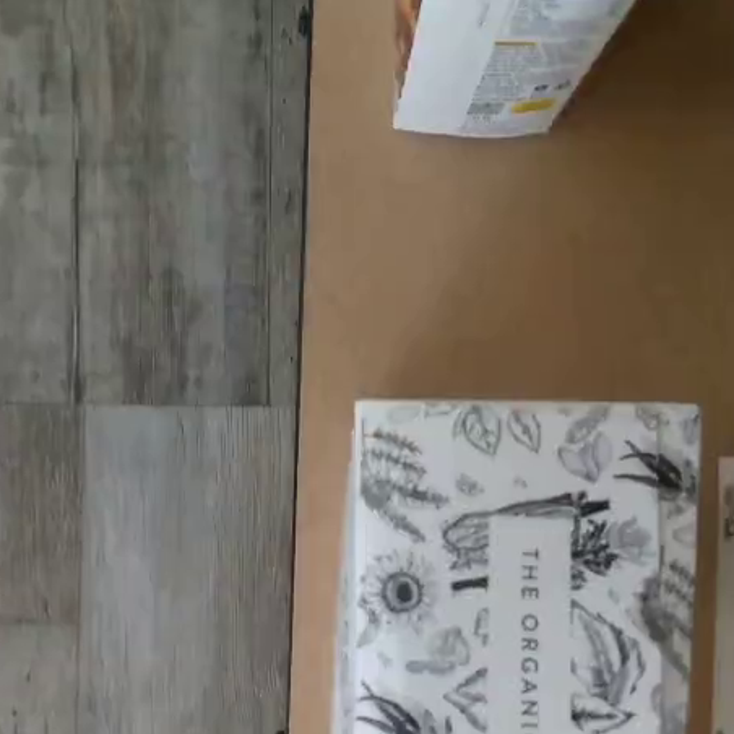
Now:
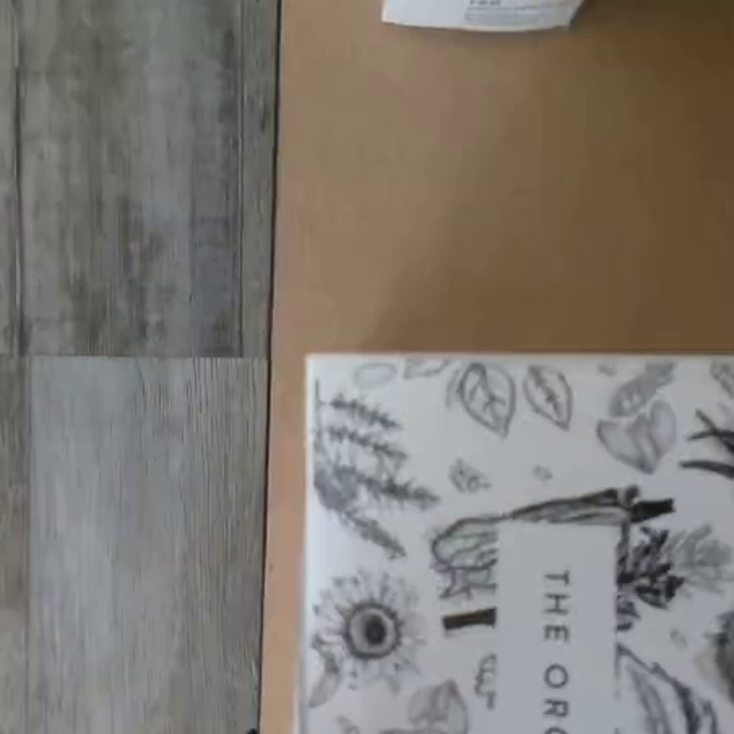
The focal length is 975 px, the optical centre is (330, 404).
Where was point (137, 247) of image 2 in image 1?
[179, 311]
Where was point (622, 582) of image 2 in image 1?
[575, 557]
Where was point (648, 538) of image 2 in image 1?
[592, 527]
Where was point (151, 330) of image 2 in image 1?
[191, 383]
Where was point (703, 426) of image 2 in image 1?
[630, 450]
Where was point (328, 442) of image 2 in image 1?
[371, 461]
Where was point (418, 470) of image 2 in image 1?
[434, 480]
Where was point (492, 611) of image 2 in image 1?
[486, 578]
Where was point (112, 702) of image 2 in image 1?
[152, 712]
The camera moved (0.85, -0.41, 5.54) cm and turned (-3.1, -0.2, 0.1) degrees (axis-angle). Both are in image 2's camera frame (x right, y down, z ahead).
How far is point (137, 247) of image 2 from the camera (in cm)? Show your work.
In image 1: (179, 311)
Lens distortion: small
Corrected for the turn = (179, 311) rotated by (3.1, 0.2, -0.1) degrees = (181, 258)
Parallax in x = 181 - 137 = 44 px
Pixels from centre = 181 - 330 = -149 px
Depth = (focal length * move right - pixels from centre * move ahead) / parallax = (975 * 0.85 - (-149) * 5.54) / 44 = (828.75 - (-825.46)) / 44 = 1654.21 / 44 = 37.6 cm
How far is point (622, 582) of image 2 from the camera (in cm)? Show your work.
In image 1: (575, 557)
Lens distortion: small
Corrected for the turn = (575, 557) rotated by (3.1, 0.2, -0.1) degrees = (577, 503)
Parallax in y = 503 - 582 = -79 px
Pixels from centre = 503 - 404 = 99 px
Depth = (focal length * move down - pixels from centre * move ahead) / parallax = (975 * (-0.41) - 99 * 5.54) / (-79) = (-399.75 - 548.46) / (-79) = -948.21 / (-79) = 12.0 cm
